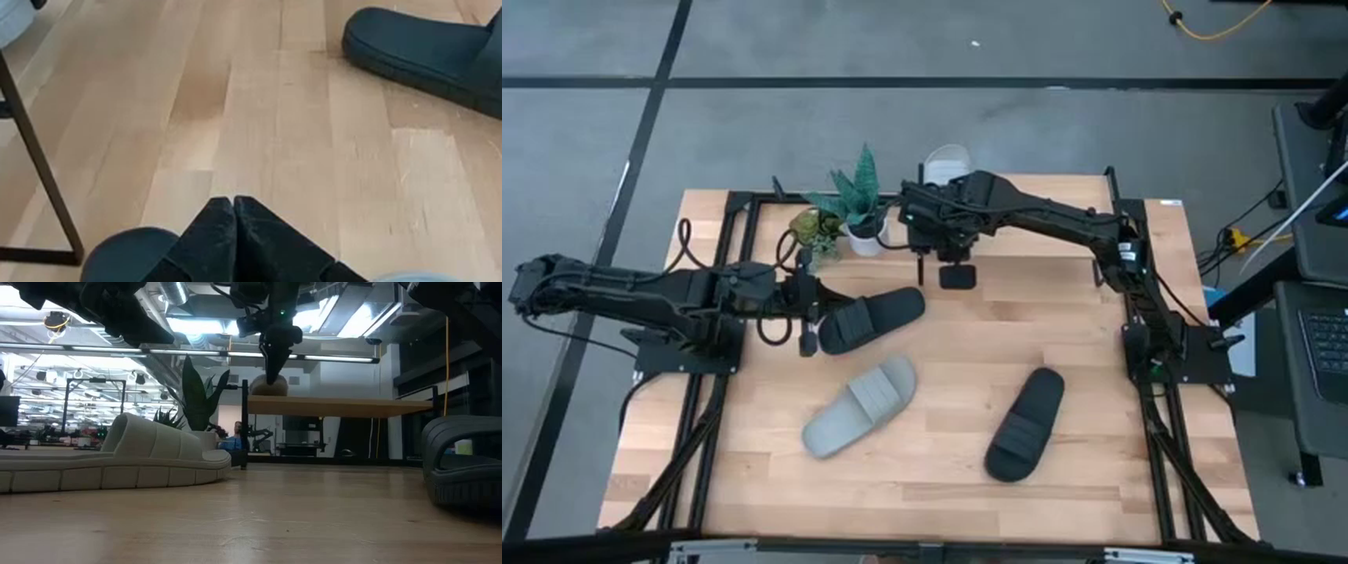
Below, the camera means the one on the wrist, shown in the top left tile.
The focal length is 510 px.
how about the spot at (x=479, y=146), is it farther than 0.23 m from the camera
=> Yep
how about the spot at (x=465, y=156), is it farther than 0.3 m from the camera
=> Yep
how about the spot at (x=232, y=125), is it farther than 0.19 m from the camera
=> Yep
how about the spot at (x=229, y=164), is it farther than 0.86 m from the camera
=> Nope
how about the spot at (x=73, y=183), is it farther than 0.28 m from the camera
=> Yep
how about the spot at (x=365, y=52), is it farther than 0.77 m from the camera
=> Nope
